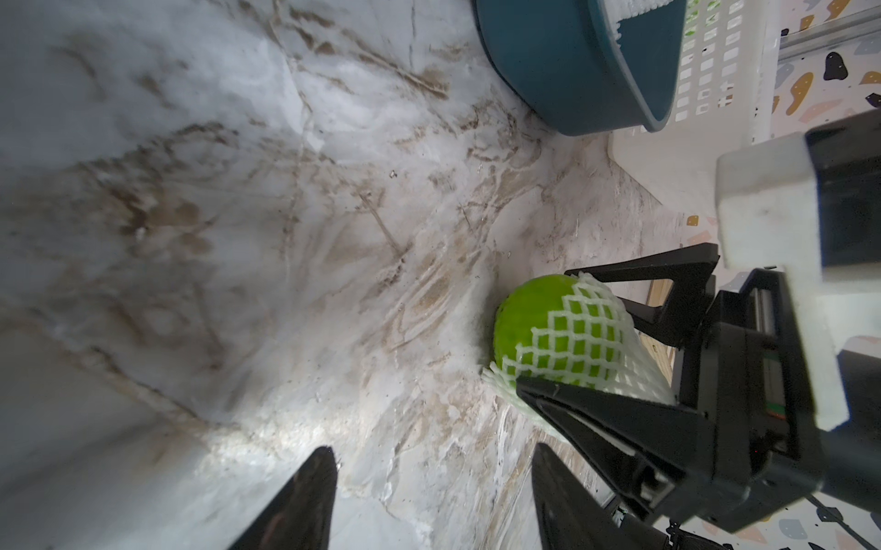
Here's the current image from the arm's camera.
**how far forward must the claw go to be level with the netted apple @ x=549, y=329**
7.5 cm.

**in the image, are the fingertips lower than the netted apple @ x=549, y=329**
Yes.

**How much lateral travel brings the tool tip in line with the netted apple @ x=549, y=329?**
Right 6.0 cm.

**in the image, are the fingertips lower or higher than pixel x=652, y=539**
Higher.

